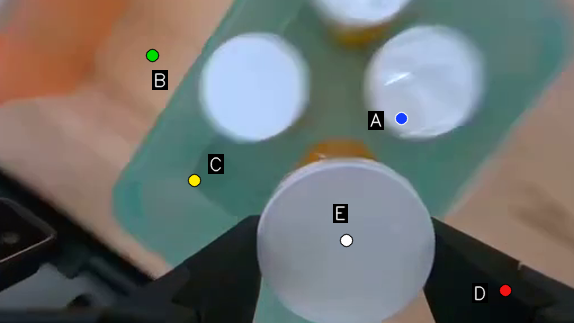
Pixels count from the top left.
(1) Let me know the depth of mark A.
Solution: I'd estimate 0.149 meters.
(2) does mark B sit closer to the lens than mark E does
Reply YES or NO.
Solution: NO
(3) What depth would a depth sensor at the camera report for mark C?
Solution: 0.236 meters or so.
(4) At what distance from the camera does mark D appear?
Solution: Roughly 0.062 meters from the viewpoint.
